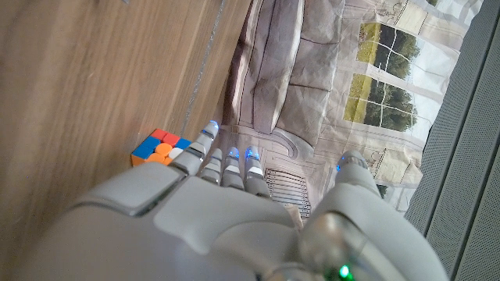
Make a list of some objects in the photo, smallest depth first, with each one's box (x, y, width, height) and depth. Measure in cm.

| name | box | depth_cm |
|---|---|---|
| rubik's cube | [130, 129, 61, 37] | 23.1 |
| grey perforated panel | [265, 168, 46, 51] | 59.3 |

